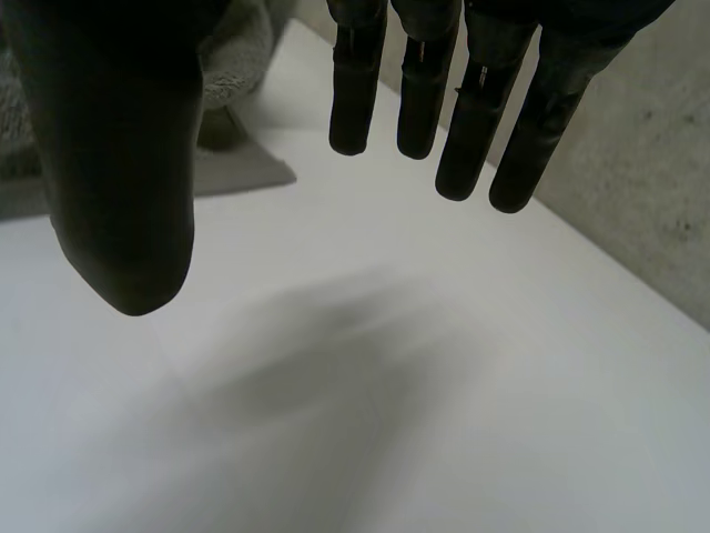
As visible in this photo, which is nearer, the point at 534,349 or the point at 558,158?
the point at 534,349

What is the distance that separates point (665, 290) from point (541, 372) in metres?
0.313

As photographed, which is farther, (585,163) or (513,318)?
(585,163)

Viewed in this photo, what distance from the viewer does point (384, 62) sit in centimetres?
72.7

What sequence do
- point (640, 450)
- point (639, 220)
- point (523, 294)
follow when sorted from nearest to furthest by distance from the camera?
point (640, 450) → point (523, 294) → point (639, 220)

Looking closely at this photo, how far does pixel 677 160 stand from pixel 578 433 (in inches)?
14.79

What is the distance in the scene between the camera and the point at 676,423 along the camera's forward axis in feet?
1.082

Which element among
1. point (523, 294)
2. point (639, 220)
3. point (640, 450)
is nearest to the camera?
point (640, 450)

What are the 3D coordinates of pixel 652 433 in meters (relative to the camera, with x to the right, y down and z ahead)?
(0.215, 0.122, 0.308)

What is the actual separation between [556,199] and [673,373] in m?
0.267

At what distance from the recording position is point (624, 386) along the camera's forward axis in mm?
340

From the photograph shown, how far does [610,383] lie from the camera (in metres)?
0.334

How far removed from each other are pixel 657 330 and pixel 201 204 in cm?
45.3

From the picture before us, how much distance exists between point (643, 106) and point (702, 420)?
13.58 inches

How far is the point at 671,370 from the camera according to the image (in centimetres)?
39.1

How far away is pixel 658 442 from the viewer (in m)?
0.304

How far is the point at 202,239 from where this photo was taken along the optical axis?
29.2 cm

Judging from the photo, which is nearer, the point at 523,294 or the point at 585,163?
the point at 523,294

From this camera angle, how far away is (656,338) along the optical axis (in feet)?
1.404

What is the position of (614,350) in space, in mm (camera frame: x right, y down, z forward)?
(227, 76, 375)

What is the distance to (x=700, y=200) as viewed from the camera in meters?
0.477

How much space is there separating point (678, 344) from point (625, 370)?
12.7 cm

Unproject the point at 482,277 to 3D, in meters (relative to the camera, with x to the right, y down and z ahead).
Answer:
(0.115, 0.012, 0.383)
